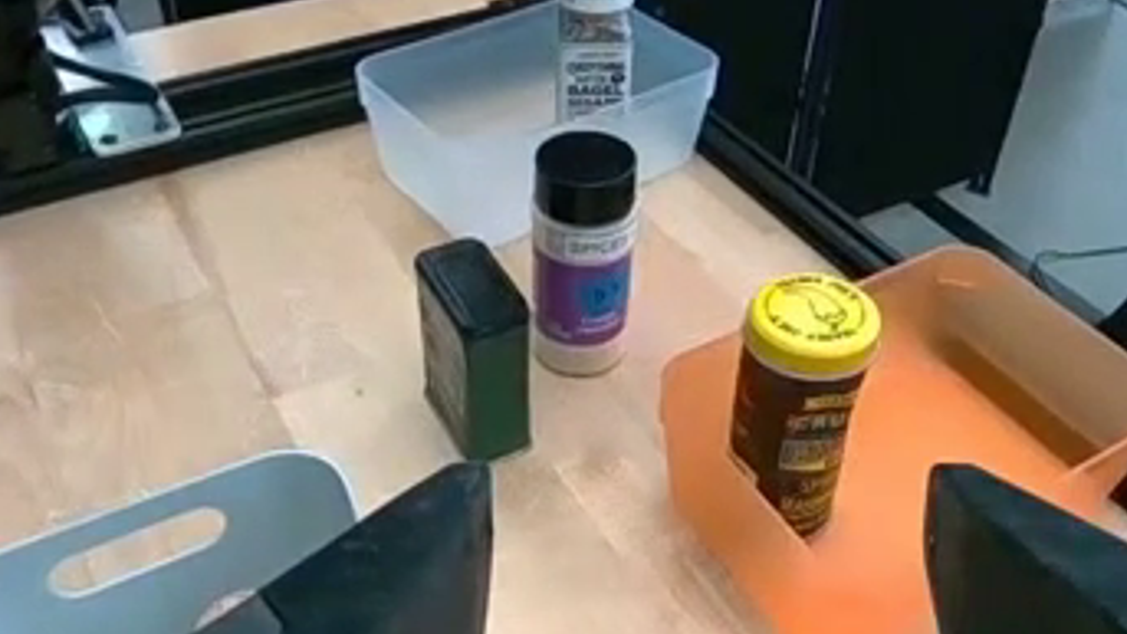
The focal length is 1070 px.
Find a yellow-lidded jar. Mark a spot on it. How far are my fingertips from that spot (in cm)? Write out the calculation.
Where the fingertips would meet: pixel (709, 497), depth ≈ 10.9 cm
Yellow-lidded jar: pixel (809, 333), depth ≈ 38.0 cm
Ahead = object depth − fingertip depth = 38.0 − 10.9 = 27.1 cm
Right of the fingertips ≈ 6.2 cm
Down from the fingertips ≈ -1.2 cm
Total distance = √(ahead² + right² + down²) = √(27.1² + 6.2² + (-1.2)²) = 27.8 cm
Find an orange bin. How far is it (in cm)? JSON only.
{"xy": [1007, 392], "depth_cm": 49.8}
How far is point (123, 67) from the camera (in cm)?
68.0
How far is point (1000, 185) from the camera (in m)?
2.194
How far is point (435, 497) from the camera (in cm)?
9.5
